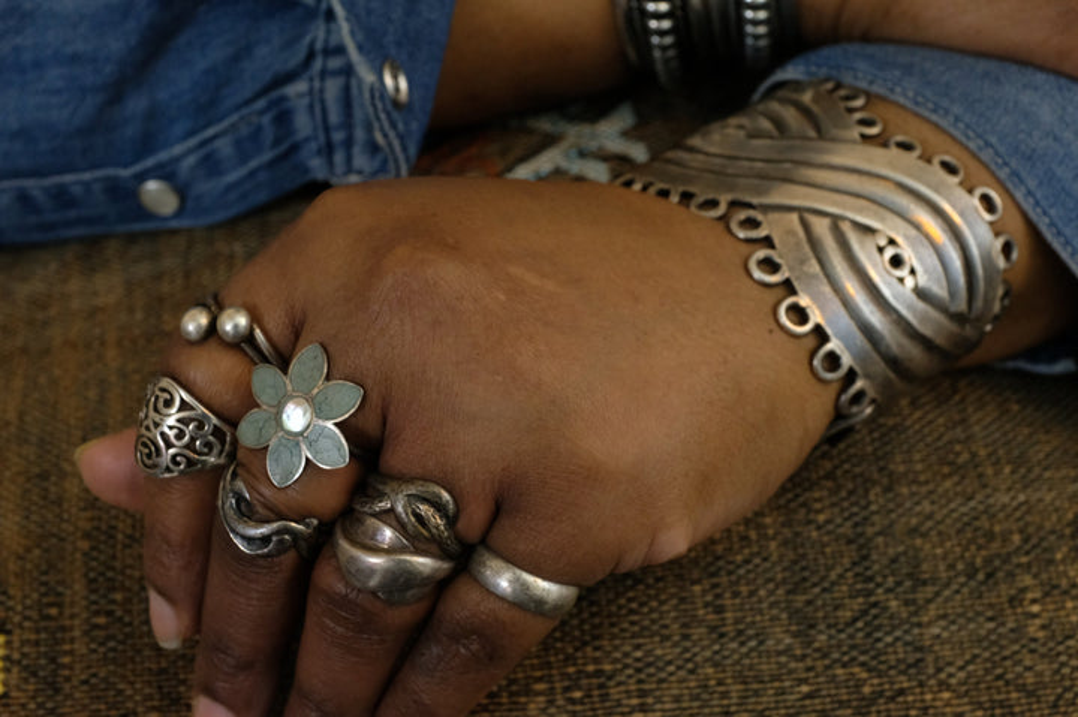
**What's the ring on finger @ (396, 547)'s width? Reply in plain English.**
The estimated width of the ring on finger @ (396, 547) is 0.9 inches.

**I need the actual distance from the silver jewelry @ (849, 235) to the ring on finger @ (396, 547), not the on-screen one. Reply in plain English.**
Measured in 3D, the distance from the silver jewelry @ (849, 235) to the ring on finger @ (396, 547) is 4.1 inches.

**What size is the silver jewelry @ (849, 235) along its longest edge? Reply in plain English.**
At its longest, the silver jewelry @ (849, 235) measures roughly 2.6 inches.

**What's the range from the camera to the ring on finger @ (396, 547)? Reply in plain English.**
Looking through the camera, the ring on finger @ (396, 547) is about 11.0 inches away.

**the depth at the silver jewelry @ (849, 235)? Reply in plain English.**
The silver jewelry @ (849, 235) is at a depth of 12.0 inches.

